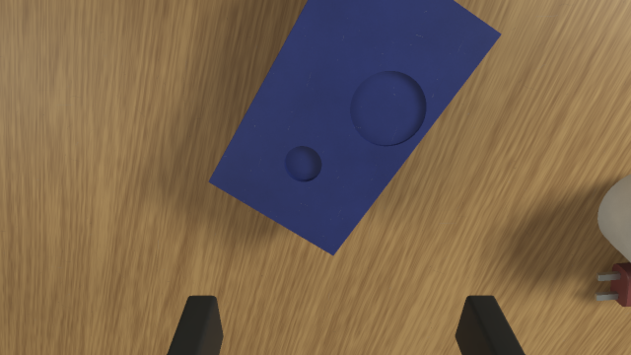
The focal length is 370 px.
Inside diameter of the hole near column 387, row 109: 5.0 cm
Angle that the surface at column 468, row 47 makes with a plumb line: 90 deg
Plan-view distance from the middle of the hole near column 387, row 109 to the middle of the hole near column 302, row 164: 6.9 cm
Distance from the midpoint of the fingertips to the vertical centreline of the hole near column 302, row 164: 3.3 cm
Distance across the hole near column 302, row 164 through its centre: 2.7 cm
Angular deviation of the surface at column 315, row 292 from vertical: 90 deg
